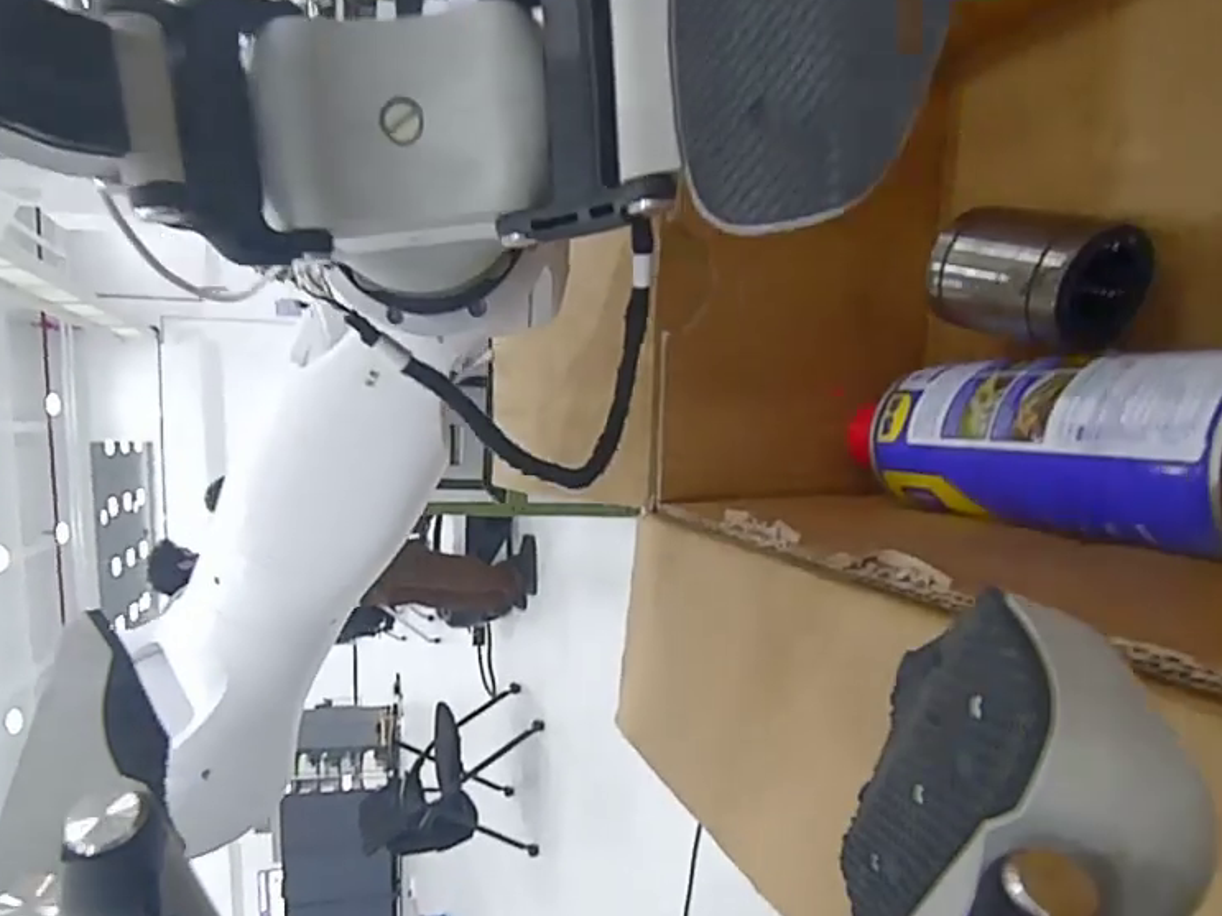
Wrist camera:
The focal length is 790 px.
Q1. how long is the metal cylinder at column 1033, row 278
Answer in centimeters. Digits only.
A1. 8.2

